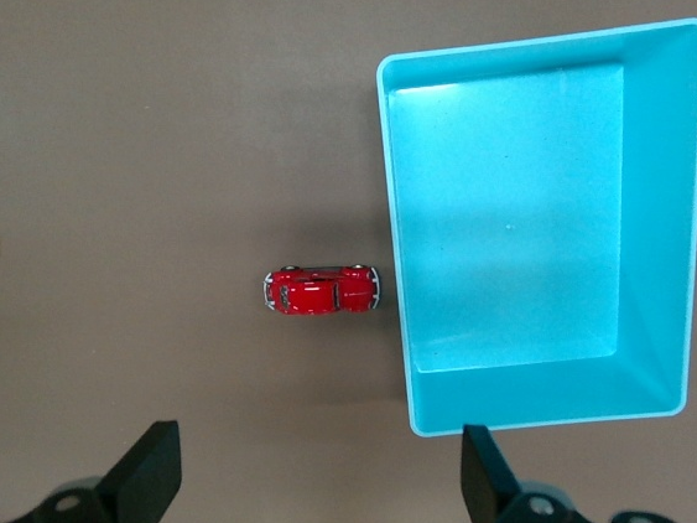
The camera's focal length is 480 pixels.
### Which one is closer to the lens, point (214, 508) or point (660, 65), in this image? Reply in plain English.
Closer: point (660, 65)

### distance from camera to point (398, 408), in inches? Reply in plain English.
20.6 in.

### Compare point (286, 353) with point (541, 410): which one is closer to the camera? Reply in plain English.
Point (541, 410), by the look of it.

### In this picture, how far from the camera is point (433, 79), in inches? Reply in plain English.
The depth is 16.8 in.

